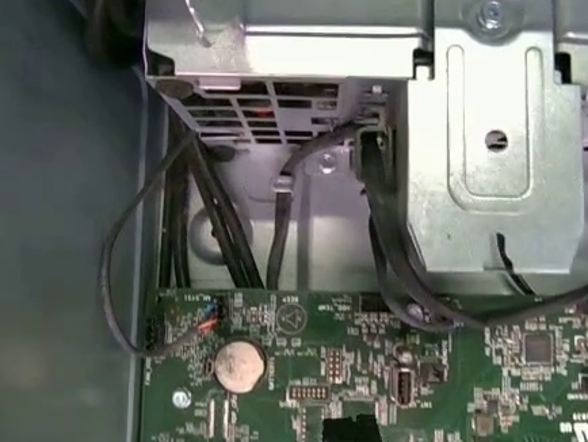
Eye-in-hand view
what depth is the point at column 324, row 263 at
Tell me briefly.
Around 23.8cm.
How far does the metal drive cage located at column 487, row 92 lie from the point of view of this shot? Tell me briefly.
Close to 14.5cm.
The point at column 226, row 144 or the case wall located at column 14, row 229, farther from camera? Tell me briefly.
Farther: the point at column 226, row 144
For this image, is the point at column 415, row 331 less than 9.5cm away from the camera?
No.
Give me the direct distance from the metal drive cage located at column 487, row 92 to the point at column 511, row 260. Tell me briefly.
Close to 4.6cm.
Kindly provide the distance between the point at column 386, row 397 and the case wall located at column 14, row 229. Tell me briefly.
Around 15.2cm.
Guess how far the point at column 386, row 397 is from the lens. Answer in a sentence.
I'd estimate 21.8cm.
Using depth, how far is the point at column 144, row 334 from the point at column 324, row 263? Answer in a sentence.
I'd say 8.1cm.
